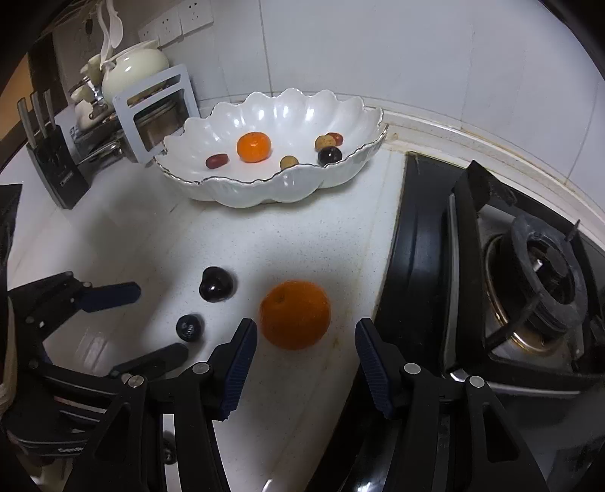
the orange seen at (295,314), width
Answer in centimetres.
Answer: About 4.5 centimeters.
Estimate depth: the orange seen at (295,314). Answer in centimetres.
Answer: About 13.0 centimeters.
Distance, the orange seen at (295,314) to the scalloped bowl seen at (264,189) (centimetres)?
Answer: About 10.2 centimeters.
